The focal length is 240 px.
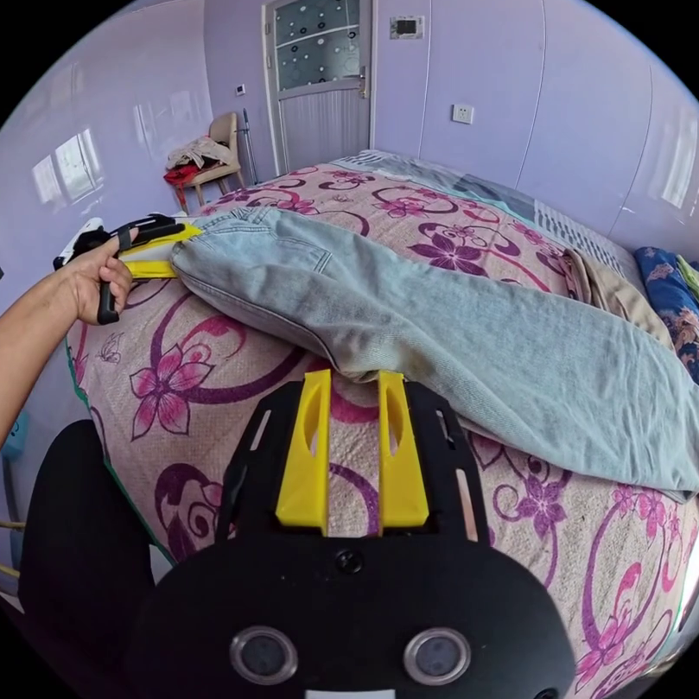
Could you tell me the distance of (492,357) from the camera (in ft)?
0.81

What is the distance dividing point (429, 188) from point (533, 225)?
35.1cm

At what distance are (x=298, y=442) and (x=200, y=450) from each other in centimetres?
16.9

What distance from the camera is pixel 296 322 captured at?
0.738 ft

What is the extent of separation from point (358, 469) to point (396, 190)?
28.15 inches

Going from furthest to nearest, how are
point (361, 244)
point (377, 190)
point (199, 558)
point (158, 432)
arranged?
1. point (377, 190)
2. point (361, 244)
3. point (158, 432)
4. point (199, 558)

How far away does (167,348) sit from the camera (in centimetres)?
25.2

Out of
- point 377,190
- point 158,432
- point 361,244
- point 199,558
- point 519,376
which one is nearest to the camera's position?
point 199,558

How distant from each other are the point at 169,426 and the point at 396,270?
0.33 m

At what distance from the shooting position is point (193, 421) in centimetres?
20.0

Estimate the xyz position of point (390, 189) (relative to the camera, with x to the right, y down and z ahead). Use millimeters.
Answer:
(114, -460, 621)

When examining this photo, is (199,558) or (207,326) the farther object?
(207,326)

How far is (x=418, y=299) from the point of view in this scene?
301 millimetres

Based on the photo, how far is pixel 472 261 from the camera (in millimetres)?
386

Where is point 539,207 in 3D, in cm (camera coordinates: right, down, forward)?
(78.5, -61.8, 74.9)

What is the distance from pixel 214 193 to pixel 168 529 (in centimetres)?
239.3

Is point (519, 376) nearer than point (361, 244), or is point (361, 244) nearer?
point (519, 376)

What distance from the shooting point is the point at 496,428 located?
6.88 inches

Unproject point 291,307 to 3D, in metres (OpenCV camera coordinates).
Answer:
(-0.056, -0.042, 0.234)

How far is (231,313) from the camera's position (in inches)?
10.47

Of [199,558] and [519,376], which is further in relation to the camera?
[519,376]

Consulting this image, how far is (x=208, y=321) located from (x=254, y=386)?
0.12m

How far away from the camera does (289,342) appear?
0.26 meters
